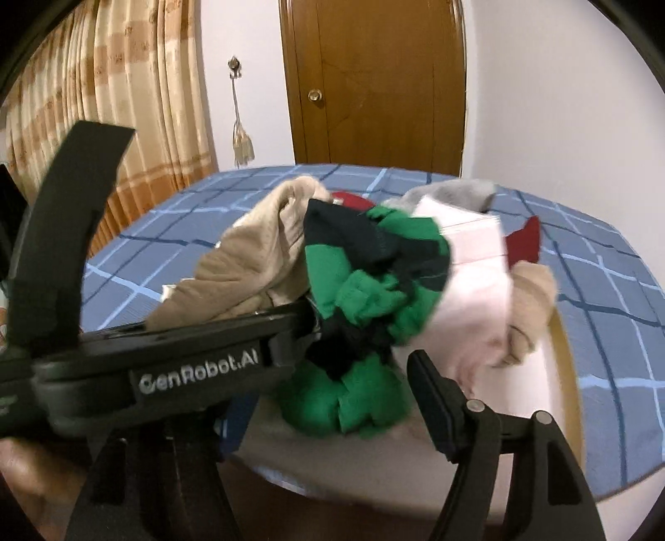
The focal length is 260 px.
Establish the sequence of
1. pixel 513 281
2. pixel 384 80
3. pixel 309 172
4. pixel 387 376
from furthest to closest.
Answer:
pixel 384 80 > pixel 309 172 > pixel 513 281 > pixel 387 376

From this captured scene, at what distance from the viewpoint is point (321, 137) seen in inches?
40.46

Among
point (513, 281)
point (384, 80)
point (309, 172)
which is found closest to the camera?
point (513, 281)

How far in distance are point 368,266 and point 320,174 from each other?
0.353m

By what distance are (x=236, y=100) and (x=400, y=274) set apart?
4.179 feet

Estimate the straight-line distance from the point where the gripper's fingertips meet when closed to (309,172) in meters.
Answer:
0.374

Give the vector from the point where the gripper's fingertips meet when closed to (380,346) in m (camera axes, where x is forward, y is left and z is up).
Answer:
(-0.028, -0.018, 0.012)

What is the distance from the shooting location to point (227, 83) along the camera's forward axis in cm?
83.0

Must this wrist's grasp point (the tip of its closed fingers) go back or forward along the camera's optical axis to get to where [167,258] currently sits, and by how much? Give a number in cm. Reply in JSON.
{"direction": "forward", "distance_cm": 12.7}

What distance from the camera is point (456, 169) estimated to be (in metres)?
1.078

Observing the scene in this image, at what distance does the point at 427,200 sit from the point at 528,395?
136 millimetres

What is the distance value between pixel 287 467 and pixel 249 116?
129.6 cm

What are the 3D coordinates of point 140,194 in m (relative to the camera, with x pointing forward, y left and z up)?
(1.019, 1.032, 0.493)

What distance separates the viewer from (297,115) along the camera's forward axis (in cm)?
94.6

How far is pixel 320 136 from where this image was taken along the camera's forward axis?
1.025 metres

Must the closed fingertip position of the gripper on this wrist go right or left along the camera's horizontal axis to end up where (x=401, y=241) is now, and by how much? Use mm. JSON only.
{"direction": "right", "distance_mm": 28}

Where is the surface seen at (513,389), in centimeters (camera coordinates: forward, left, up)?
(11.8, -10.9, -6.2)

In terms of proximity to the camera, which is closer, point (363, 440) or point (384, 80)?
point (363, 440)

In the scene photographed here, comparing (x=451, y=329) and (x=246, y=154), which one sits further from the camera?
(x=246, y=154)

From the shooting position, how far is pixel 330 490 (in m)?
0.093

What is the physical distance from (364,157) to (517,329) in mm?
1156

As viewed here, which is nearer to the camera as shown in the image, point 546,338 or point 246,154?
point 546,338

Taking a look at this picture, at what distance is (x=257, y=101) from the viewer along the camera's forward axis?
0.921m

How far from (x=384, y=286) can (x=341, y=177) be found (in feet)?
1.142

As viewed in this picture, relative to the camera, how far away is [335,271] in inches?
4.15

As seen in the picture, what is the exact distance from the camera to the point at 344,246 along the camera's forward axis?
107mm

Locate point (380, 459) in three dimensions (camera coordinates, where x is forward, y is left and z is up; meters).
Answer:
(0.103, -0.023, -0.084)
